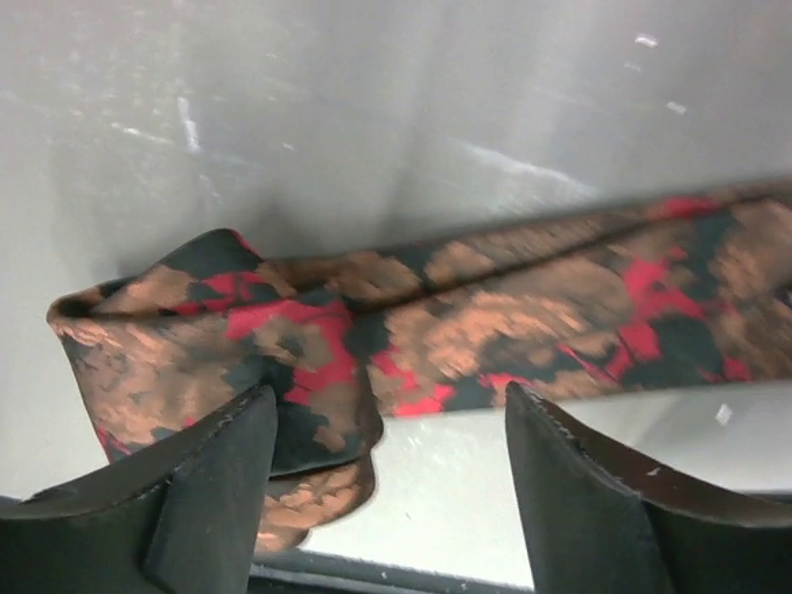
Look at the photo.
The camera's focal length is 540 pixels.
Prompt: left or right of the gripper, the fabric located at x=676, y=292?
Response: Confirmed: right.

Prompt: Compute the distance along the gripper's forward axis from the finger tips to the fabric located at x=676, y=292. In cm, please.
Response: I'd say 4 centimeters.

